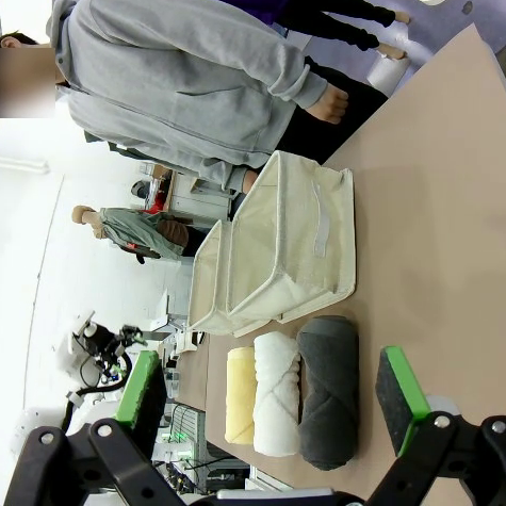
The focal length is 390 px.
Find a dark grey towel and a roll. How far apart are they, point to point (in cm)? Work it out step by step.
Dark grey towel: at (327, 340), depth ≈ 50.8 cm
Roll: at (278, 394), depth ≈ 61.7 cm
Difference in the image plane ≈ 13.4 cm
Depth difference = 61.7 − 50.8 = 10.9 cm
Total distance = √(difference in the image plane² + depth difference²) = √(13.4² + 10.9²) = 17.3 cm
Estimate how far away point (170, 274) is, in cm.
599.0
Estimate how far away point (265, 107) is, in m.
0.743
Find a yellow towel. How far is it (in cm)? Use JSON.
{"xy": [240, 398], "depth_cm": 78.7}
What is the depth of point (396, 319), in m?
0.469
